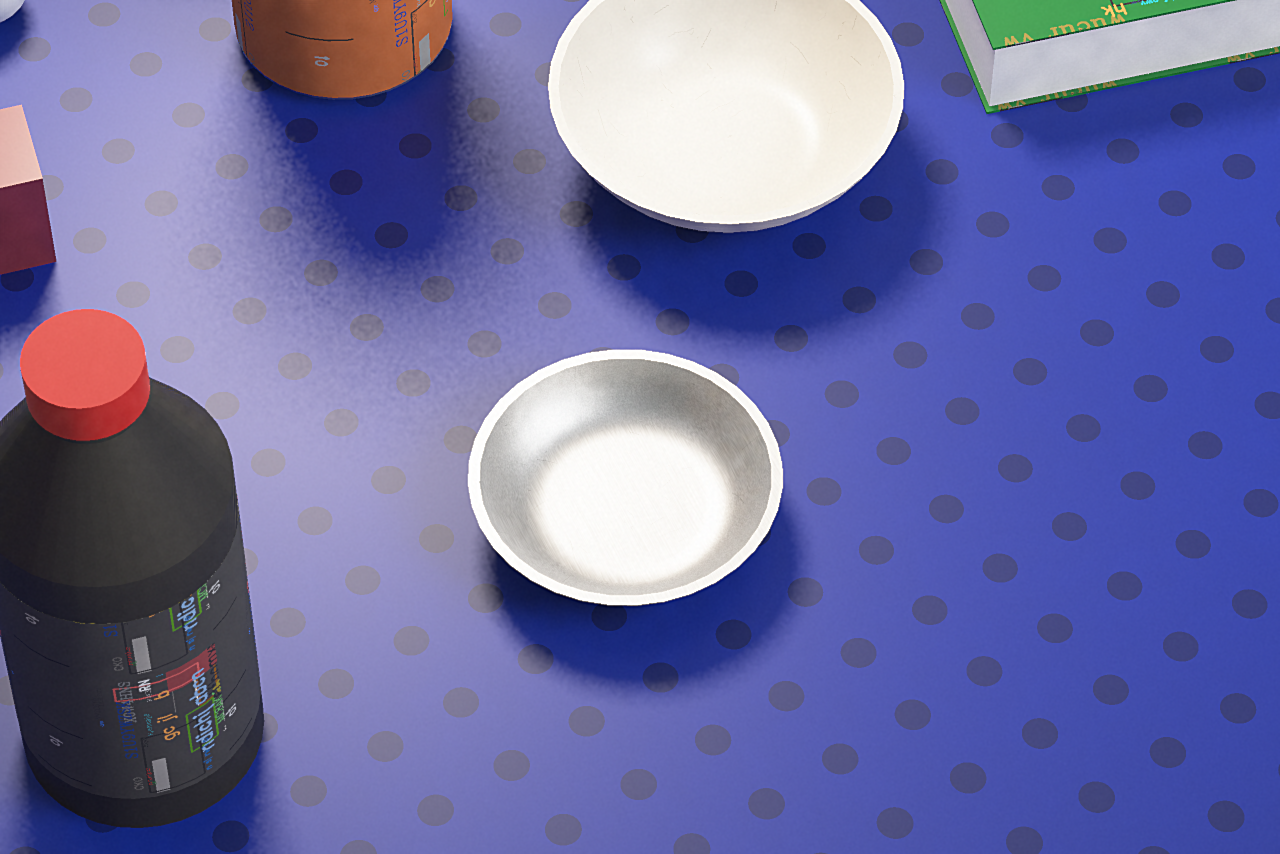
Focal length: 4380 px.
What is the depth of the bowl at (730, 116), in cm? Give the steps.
True size ≈ 10.0 cm
Endpoints: (553, 116), (899, 116)
Apparent size = 899 - 553 = 346 px
Depth = focal length × true size / apparent size = 4380 × 10.0 / 346 = 126.6 cm
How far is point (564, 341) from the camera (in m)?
1.259
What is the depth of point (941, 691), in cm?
118.8
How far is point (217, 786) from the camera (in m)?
1.161
